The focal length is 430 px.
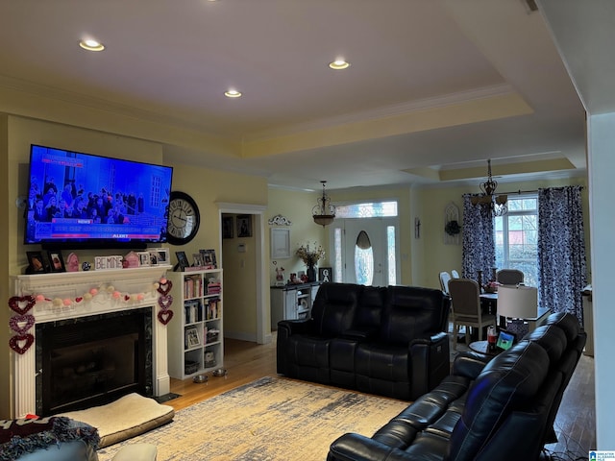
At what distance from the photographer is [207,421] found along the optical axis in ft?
12.4

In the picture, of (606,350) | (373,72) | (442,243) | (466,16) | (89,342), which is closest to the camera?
(606,350)

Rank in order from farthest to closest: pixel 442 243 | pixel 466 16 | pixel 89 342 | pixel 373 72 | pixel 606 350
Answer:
pixel 442 243
pixel 89 342
pixel 373 72
pixel 466 16
pixel 606 350

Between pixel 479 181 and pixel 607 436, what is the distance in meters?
7.59

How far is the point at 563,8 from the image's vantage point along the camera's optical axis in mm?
655

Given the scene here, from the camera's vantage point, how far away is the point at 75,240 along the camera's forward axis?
3.74 m

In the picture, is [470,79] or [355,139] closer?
[470,79]

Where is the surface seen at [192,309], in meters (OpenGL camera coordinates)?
(-1.35, -0.93, -5.07)

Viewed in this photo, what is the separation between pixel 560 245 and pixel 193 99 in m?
6.46

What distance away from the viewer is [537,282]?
761cm

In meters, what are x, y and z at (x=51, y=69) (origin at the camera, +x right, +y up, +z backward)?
(-1.89, 1.18, -3.17)

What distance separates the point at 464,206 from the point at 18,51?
24.3ft

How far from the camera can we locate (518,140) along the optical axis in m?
4.53

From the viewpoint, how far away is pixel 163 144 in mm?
4562

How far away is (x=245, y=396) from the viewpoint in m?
4.40

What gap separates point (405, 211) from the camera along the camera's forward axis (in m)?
8.58

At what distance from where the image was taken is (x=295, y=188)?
8578mm

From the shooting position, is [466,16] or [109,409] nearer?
[466,16]

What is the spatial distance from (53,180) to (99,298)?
44.8 inches

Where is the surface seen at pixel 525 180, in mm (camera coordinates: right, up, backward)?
(3903, 905, -7730)

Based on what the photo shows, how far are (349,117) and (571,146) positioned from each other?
8.30ft

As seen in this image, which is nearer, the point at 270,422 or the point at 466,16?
the point at 466,16

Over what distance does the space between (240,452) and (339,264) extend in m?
6.46
